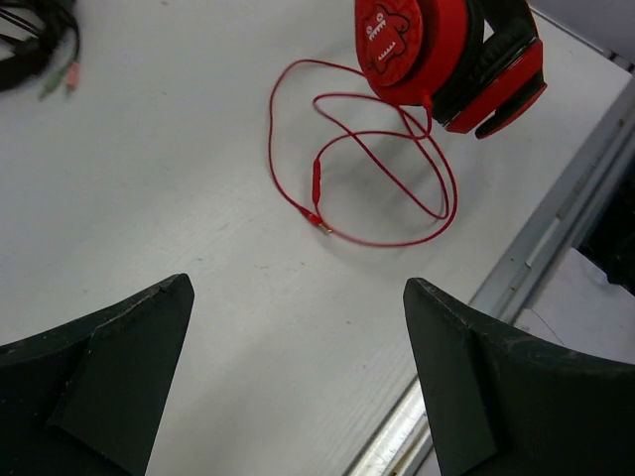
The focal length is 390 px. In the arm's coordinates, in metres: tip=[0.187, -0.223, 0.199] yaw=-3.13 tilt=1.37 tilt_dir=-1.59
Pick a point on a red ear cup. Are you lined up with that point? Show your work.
Red ear cup: at (409, 40)
Spot straight below the gripper: (272, 368)
Gap right in the image: about 0.069 m
Gap up in the image: about 0.173 m
Image right, in the arm's axes = (cos(yaw), sin(yaw)) = (cos(-3.13), sin(-3.13)) = (-1.000, -0.012)
Image up, in the arm's axes = (-sin(yaw), cos(yaw)) = (0.012, -1.000)
Move = gap right * image right + gap up * image up = 0.069 * (-1.000, -0.012) + 0.173 * (0.012, -1.000) = (-0.067, -0.174) m
Goal = tip + move = (0.187, -0.223) + (-0.067, -0.174) = (0.120, -0.397) m
Length of the move = sqrt((-0.067)^2 + (-0.174)^2) = 0.186 m
Lined up (within 0.02 m)? 0.186 >= 0.02, so no
